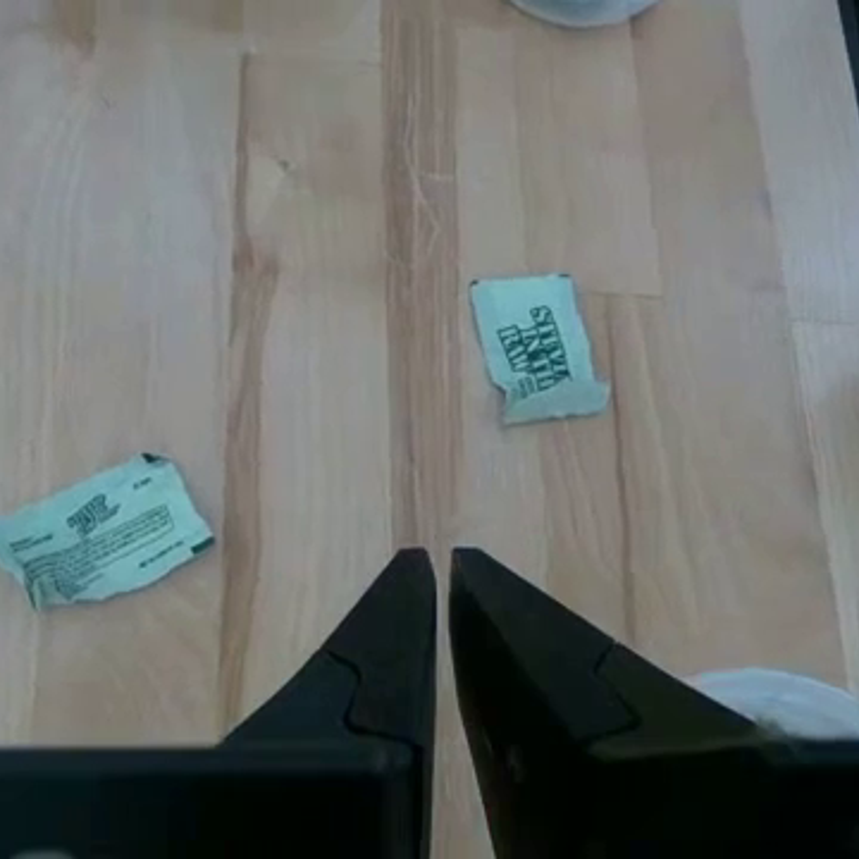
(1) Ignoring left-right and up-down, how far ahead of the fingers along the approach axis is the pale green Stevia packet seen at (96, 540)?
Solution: ~86 mm.
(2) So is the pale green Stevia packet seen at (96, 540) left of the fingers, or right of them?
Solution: Left.
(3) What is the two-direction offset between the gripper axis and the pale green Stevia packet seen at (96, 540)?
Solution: Left 81 mm, then down 40 mm.
